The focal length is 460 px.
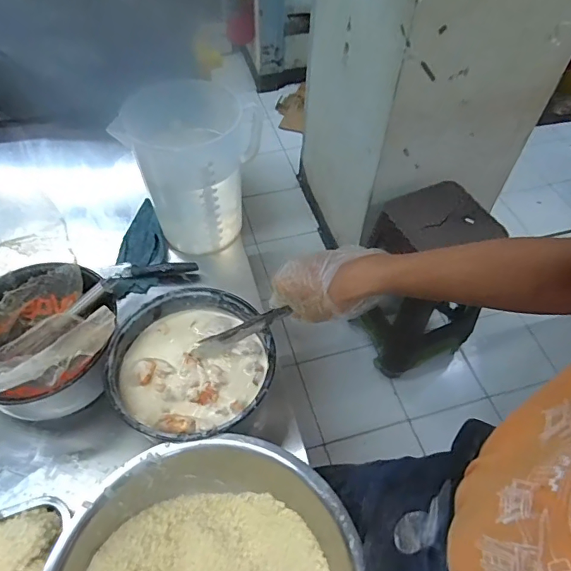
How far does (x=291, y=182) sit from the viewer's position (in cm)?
213.5

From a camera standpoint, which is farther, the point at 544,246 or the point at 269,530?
the point at 269,530

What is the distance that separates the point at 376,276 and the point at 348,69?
3.697ft

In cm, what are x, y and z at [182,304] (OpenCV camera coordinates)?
(-16.1, 3.0, 72.1)

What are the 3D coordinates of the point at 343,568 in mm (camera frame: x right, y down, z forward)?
(72, 351, 574)

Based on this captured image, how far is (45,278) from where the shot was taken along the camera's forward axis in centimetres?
67.0

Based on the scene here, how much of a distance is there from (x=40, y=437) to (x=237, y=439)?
0.329m

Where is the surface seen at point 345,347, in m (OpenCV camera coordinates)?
(0.206, 0.210, 1.580)

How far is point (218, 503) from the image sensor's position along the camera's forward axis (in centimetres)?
62.8

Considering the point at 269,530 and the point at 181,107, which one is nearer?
the point at 269,530

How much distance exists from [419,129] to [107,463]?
111.0 cm

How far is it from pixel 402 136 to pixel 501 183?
0.394 meters

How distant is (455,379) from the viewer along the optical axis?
158.2 cm

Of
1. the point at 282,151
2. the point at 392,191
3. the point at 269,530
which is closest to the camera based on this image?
the point at 269,530

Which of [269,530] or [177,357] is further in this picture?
[177,357]

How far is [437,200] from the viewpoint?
1296mm

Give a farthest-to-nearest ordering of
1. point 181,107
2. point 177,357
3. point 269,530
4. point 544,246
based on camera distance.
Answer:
point 181,107 → point 177,357 → point 269,530 → point 544,246

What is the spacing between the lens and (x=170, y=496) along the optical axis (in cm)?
60.8

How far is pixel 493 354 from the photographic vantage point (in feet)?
5.455

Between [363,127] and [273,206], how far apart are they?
0.724 m

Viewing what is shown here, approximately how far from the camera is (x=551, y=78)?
1.273 metres

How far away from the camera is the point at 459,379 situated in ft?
5.194

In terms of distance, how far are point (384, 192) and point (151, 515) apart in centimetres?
107.9
